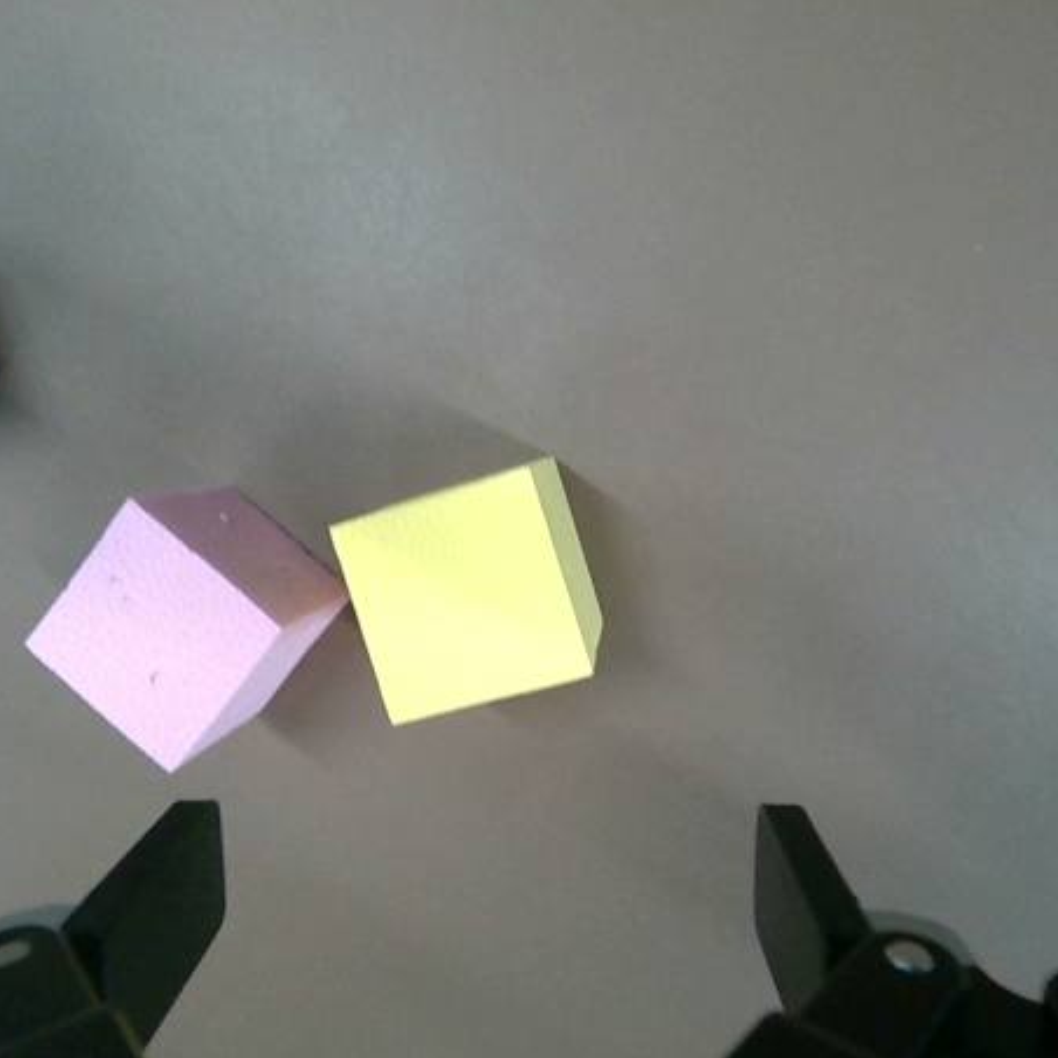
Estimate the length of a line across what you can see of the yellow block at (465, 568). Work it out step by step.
True size ≈ 6.0 cm
Edges: (442, 492), (505, 695)
Apparent size = √((505 - 442)² + (695 - 492)²) = 213 px
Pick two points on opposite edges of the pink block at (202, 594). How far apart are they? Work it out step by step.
True size ≈ 8.2 cm
Edges: (102, 712), (268, 519)
Apparent size = √((268 - 102)² + (712 - 519)²) = 255 px
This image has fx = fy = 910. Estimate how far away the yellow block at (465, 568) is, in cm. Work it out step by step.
Depth = focal length · true size / apparent size = 910 · 6.0 / 213 = 25.6 cm
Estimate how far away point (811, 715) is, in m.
0.31
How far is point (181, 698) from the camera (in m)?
0.27
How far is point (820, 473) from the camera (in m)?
0.30
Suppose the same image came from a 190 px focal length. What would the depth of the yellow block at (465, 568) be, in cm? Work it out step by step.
Depth = focal length · true size / apparent size = 190 · 6.0 / 213 = 5.4 cm
